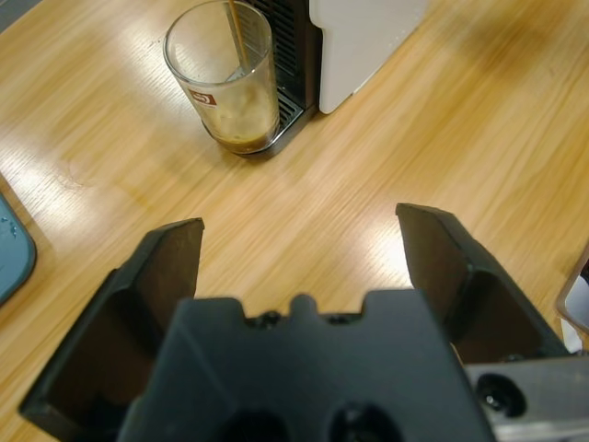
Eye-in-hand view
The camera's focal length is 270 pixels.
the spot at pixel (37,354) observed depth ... 0.231 m
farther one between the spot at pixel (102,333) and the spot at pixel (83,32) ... The spot at pixel (83,32)
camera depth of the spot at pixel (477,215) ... 0.257 m
